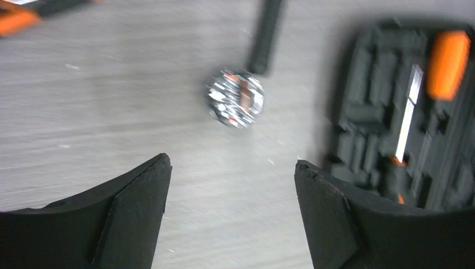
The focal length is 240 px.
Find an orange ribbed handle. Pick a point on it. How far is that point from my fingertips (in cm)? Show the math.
Where the fingertips would meet: pixel (232, 165), depth ≈ 14.9 cm
Orange ribbed handle: pixel (449, 57), depth ≈ 24.1 cm
Ahead = object depth − fingertip depth = 24.1 − 14.9 = 9.2 cm
Right of the fingertips ≈ 21.7 cm
Down from the fingertips ≈ -9.7 cm
Straight-line distance = √(ahead² + right² + down²) = √(9.2² + 21.7² + (-9.7)²) = 25.5 cm
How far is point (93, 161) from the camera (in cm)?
23.2
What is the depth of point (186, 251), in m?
0.28
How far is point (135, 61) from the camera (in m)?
0.22
